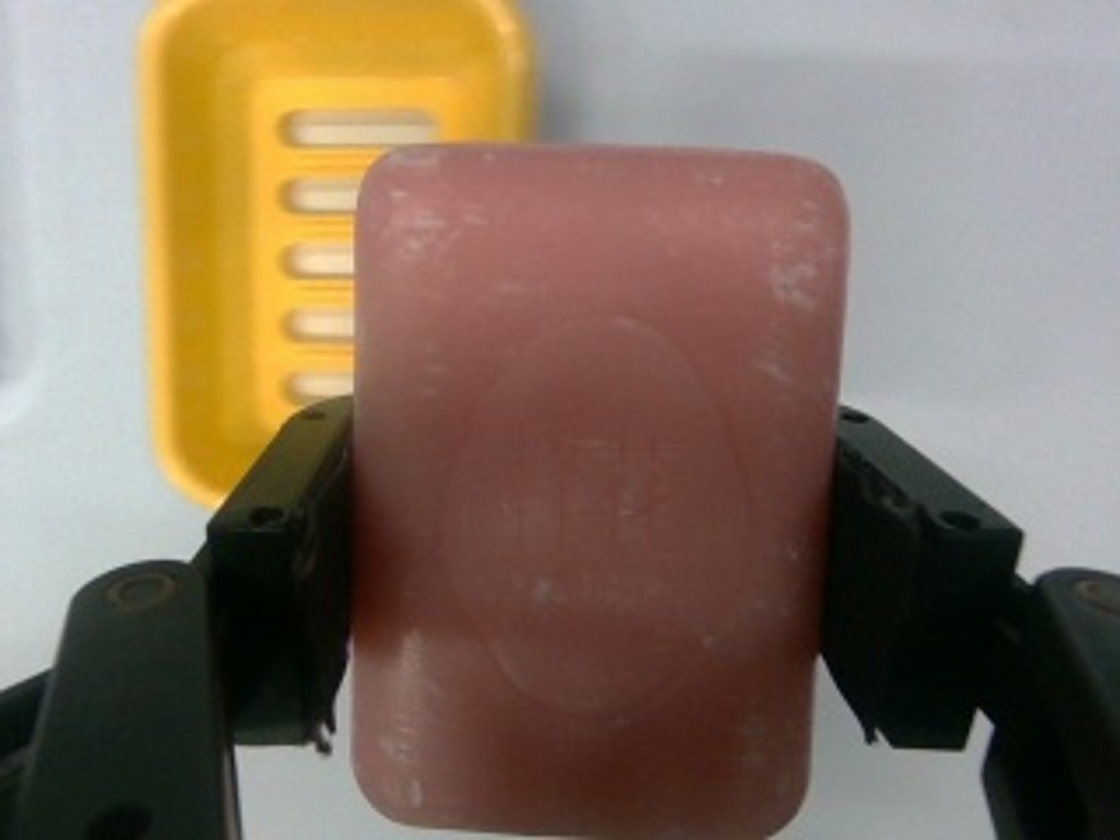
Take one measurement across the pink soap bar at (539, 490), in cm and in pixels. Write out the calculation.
Actual span ≈ 4.7 cm
Edge pixels: (357, 487), (826, 495)
Span in pixels = √((826 − 357)² + (495 − 487)²) = 469 px
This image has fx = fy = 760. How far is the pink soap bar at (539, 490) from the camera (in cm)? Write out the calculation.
Distance from the camera = focal length × actual span / span in pixels = 760 × 4.7 / 469 = 7.6 cm
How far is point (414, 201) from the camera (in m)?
0.070
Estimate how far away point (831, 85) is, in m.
0.199
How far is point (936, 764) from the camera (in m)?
0.223
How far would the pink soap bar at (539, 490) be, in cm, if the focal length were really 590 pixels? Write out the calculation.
Distance from the camera = focal length × actual span / span in pixels = 590 × 4.7 / 469 = 5.9 cm
